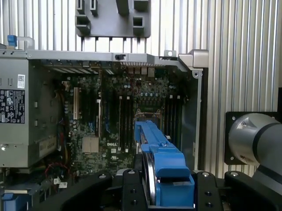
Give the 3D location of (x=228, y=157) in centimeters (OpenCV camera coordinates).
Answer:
(26.5, 14.9, 52.5)

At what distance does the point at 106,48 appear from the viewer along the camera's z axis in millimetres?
492

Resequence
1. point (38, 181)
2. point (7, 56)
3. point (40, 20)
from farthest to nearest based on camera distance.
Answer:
point (40, 20) > point (38, 181) > point (7, 56)

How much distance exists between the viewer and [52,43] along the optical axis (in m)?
0.483

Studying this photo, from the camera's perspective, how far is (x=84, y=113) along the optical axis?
0.480 m

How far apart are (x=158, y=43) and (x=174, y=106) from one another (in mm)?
186

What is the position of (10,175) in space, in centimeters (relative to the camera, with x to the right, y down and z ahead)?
(-27.8, 14.5, 36.9)

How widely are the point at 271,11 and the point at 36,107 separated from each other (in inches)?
26.77

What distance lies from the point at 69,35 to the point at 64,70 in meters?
0.130

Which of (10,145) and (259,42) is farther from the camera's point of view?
(259,42)

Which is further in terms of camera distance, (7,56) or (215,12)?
(215,12)

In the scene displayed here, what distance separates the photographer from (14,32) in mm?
479

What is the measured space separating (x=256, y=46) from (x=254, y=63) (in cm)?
5.1

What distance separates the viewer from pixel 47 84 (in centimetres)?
39.9

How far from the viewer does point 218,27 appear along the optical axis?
504 millimetres

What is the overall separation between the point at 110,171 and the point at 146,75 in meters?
0.288

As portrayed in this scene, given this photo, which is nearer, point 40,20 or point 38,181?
point 38,181

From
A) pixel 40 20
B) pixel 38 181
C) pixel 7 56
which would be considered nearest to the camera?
pixel 7 56

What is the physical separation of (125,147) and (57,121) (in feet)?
0.631

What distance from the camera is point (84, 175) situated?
49.1 centimetres

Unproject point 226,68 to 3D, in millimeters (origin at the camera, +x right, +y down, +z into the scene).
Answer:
(253, -117, 514)

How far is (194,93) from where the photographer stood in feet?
1.234

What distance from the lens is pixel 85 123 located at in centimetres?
48.2
